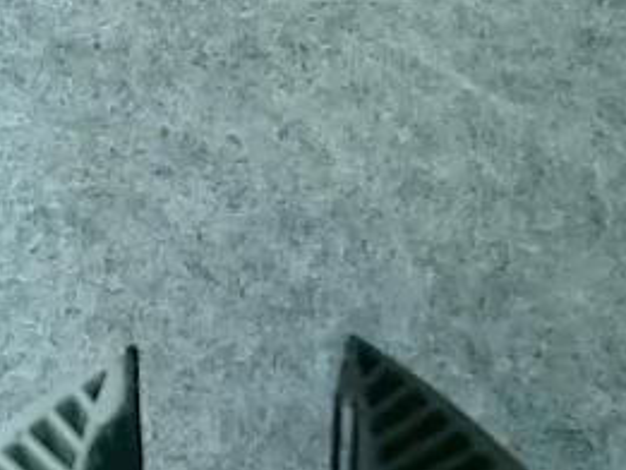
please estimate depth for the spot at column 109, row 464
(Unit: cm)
11.4

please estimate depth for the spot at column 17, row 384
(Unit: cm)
20.6

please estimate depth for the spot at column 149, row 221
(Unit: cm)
21.7

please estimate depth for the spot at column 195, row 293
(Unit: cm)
21.5

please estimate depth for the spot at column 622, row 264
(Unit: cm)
22.9

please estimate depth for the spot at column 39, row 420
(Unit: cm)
11.6

